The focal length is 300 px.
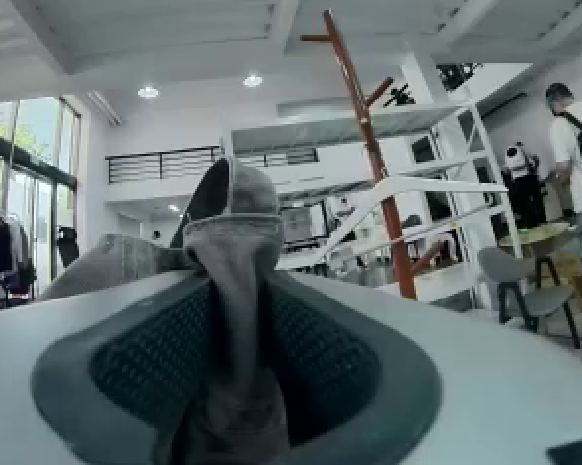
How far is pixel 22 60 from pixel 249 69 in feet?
7.406

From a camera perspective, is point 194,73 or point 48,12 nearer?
point 48,12

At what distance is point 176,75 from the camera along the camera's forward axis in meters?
2.228

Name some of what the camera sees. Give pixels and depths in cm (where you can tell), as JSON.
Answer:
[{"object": "coat rack", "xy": [377, 164], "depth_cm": 66.1}, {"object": "cap", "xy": [227, 332]}]

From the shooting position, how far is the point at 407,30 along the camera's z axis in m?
2.566

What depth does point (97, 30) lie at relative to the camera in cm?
169.8

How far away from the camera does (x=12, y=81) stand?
182.0 cm

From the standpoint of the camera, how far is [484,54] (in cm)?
288.0

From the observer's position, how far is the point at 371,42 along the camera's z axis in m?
2.567

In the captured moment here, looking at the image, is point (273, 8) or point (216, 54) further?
point (216, 54)

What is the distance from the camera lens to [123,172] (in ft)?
24.210

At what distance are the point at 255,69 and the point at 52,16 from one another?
182.0cm

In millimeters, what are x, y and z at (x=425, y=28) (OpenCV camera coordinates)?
(1531, -2036, 2579)

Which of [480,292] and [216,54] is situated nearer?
[216,54]

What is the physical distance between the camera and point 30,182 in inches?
177.10

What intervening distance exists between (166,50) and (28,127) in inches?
176.63

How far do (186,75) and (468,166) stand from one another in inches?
105.33

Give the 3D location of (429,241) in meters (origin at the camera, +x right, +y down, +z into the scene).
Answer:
(2.086, 0.211, 4.581)
